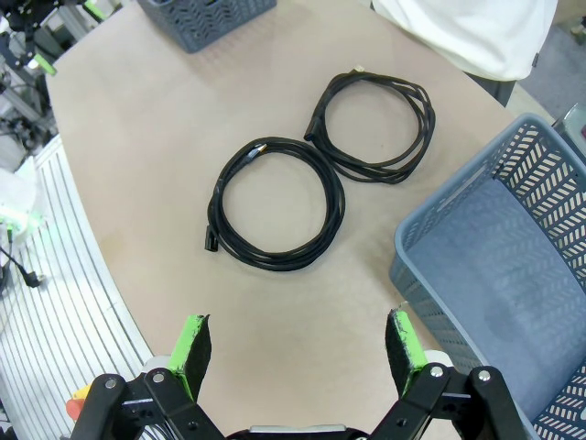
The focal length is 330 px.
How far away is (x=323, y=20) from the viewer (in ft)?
1.651

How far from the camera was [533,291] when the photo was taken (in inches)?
12.74

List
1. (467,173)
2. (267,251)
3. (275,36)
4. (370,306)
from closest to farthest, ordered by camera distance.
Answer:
(467,173) → (370,306) → (267,251) → (275,36)

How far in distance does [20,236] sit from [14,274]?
0.323 feet

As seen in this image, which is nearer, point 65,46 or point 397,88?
point 397,88

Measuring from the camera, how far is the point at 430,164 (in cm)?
39.4

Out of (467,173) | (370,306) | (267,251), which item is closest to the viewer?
(467,173)

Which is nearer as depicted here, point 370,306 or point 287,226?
point 370,306

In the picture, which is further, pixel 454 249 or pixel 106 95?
pixel 106 95

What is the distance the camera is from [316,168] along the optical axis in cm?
40.5

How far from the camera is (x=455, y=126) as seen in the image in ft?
1.331

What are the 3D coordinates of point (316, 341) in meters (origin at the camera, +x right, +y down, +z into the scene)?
(0.026, 0.126, 0.350)

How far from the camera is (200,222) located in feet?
1.358

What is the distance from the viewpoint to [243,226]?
1.321ft

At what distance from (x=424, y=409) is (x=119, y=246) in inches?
17.49

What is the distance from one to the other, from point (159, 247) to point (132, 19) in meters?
0.583

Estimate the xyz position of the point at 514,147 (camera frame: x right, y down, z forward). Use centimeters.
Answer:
(24.7, -8.9, 30.4)

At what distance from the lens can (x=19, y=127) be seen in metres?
1.224

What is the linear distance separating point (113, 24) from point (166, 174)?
1.706 feet

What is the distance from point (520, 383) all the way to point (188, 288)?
1.390ft

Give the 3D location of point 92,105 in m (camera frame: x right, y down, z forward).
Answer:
(-0.384, -0.231, 0.524)

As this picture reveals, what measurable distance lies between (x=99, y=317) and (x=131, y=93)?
420 millimetres

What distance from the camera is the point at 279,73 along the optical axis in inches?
18.62
